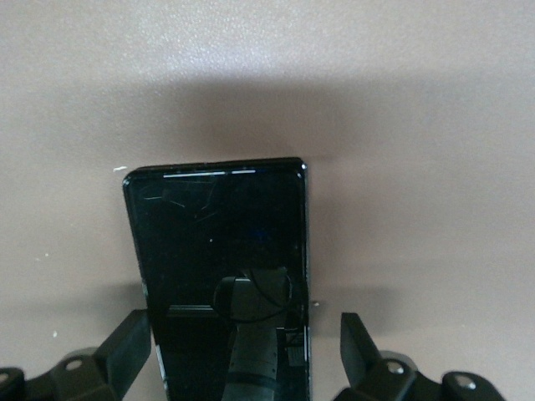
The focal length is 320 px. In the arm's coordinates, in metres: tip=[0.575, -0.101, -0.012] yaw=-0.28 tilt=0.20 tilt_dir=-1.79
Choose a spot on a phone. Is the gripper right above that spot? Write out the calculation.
Phone: at (220, 251)
Going straight down, the gripper lands at: (248, 319)
Error right in the picture ≈ -0.009 m
Error up in the picture ≈ 0.048 m
Picture right, in the arm's axes = (cos(yaw), sin(yaw)) = (cos(-0.28), sin(-0.28)) = (0.961, -0.276)
Picture up, in the arm's axes = (-sin(yaw), cos(yaw)) = (0.276, 0.961)
Move = error right × picture right + error up × picture up = -0.009 × (0.961, -0.276) + 0.048 × (0.276, 0.961) = (0.005, 0.049) m
New position = tip + move = (0.575, -0.101) + (0.005, 0.049) = (0.580, -0.052) m
Distance to move = √(0.005² + 0.049²) = 0.049 m
Lined up (within 0.02 m)? 0.049 ≥ 0.02, so no
